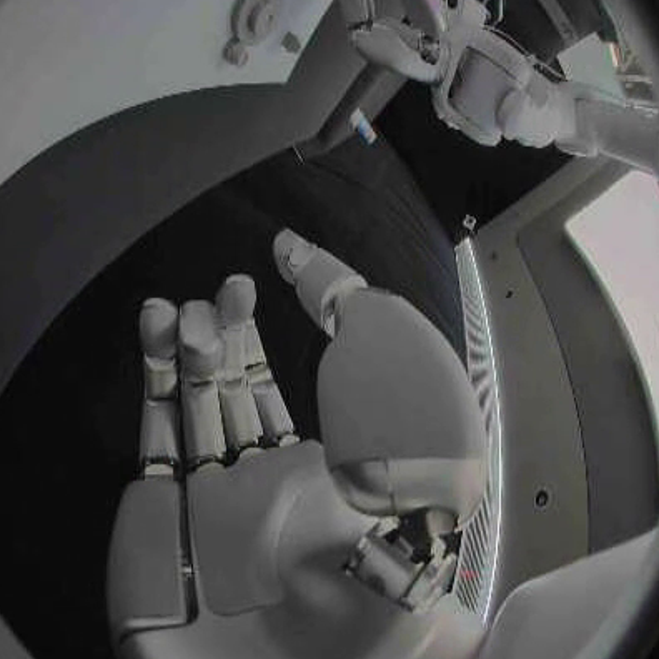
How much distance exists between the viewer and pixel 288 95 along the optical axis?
1.106ft

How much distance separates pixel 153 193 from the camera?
0.21 meters

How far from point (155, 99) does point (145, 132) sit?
3.1cm

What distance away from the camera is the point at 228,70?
166 mm

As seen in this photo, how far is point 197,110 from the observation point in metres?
0.18

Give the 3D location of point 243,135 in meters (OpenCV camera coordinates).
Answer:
(-0.144, -0.275, 0.319)

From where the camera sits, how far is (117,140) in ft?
0.36

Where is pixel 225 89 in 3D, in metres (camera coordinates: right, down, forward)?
(-0.118, -0.234, 0.190)

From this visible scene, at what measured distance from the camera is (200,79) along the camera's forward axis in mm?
143

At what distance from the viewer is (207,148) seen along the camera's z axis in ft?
0.83

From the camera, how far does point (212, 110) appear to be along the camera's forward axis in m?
0.20

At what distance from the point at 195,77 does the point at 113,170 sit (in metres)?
0.11

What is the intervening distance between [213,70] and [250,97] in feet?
0.37

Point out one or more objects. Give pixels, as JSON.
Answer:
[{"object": "board", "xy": [107, 50]}]
